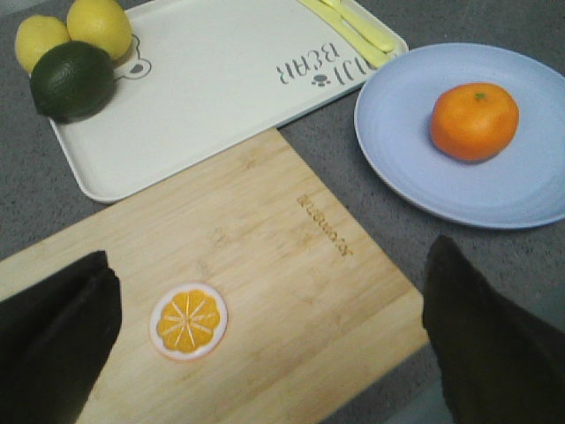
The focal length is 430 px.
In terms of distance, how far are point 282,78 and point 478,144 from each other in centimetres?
21.8

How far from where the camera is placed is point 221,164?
40.6 centimetres

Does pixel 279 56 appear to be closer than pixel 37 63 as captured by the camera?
No

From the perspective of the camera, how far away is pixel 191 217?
0.375 metres

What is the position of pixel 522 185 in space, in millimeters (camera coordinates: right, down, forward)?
(213, -7, 388)

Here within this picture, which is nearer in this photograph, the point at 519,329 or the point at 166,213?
the point at 519,329

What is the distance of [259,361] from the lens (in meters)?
0.308

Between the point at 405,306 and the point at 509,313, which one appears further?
the point at 405,306

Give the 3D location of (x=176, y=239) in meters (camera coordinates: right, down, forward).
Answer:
(-0.090, 0.040, 0.363)

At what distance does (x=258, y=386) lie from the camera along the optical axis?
0.299 metres

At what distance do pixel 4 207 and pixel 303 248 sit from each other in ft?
0.921

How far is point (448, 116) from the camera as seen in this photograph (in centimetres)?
38.0

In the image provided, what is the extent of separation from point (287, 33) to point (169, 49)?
0.471 feet

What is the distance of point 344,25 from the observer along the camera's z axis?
523mm

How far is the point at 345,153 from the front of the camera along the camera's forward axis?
16.69 inches

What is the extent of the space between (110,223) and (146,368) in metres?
0.128

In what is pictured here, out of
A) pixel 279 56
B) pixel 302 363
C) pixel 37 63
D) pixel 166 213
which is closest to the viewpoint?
pixel 302 363

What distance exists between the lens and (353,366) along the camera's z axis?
0.997 feet

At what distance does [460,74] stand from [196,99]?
0.283m

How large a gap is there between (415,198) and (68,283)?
0.336m

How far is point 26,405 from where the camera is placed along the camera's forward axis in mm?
69

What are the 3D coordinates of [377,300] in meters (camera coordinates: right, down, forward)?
(0.071, 0.082, 0.328)

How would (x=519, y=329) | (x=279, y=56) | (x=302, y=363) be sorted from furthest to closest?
1. (x=279, y=56)
2. (x=302, y=363)
3. (x=519, y=329)
